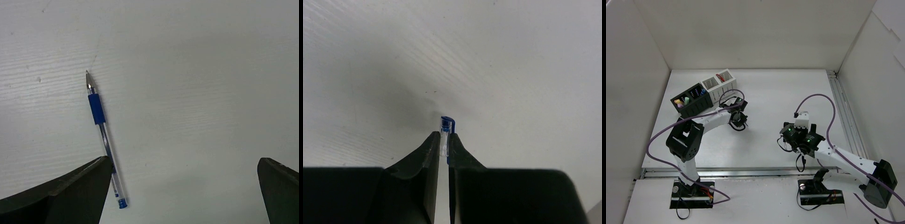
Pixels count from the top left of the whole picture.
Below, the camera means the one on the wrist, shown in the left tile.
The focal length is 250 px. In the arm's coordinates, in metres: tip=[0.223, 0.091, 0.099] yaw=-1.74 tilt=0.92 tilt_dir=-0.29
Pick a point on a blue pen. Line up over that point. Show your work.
Blue pen: pixel (103, 136)
Where the gripper would land: (169, 154)
Offset right in the picture ≈ -0.064 m
Offset up in the picture ≈ 0.017 m
Picture right, in the arm's axes = (cos(yaw), sin(yaw)) = (cos(-1.74), sin(-1.74)) = (-0.168, -0.986)
Picture up, in the arm's axes = (-sin(yaw), cos(yaw)) = (0.986, -0.168)
Move = offset right * picture right + offset up * picture up = -0.064 * (-0.168, -0.986) + 0.017 * (0.986, -0.168) = (0.028, 0.060) m
New position = tip + move = (0.223, 0.091) + (0.028, 0.060) = (0.251, 0.151) m
Distance to move = sqrt(0.028^2 + 0.060^2) = 0.066 m
Lined up already (within 0.02 m)? 0.066 >= 0.02, so no
